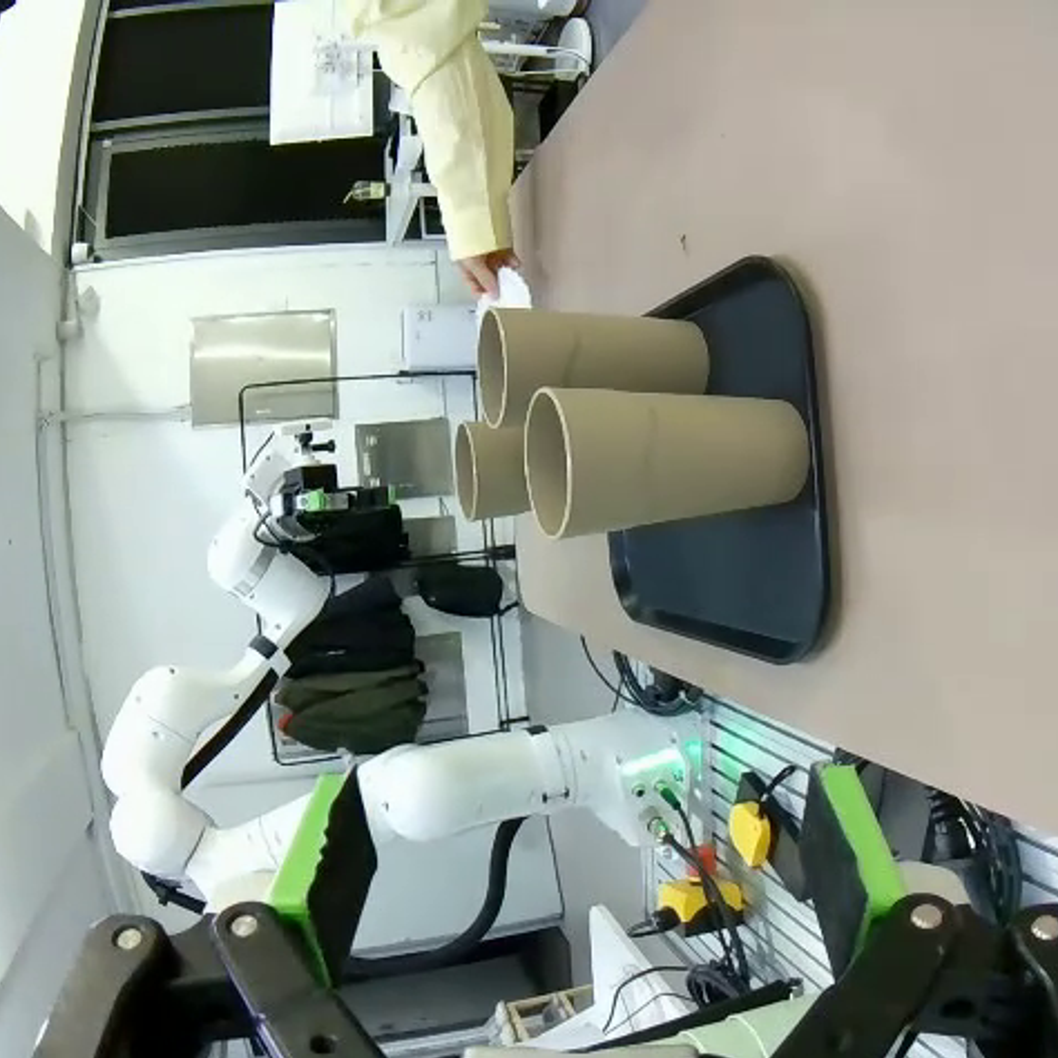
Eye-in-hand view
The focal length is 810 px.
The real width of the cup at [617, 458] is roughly 7.0 cm.
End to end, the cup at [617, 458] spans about 17.4 cm.
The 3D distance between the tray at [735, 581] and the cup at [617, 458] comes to 19.4 cm.
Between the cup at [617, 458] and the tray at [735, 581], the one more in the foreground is the cup.
